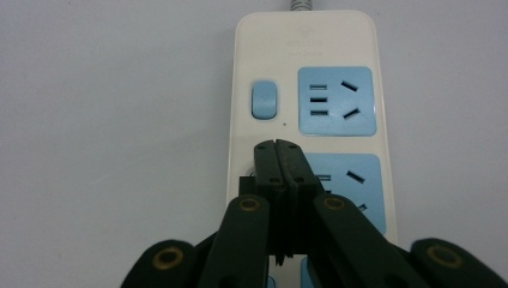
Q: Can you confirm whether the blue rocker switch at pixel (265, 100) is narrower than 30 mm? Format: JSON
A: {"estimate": true}
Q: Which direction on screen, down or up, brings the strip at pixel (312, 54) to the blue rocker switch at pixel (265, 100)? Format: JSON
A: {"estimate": "down"}
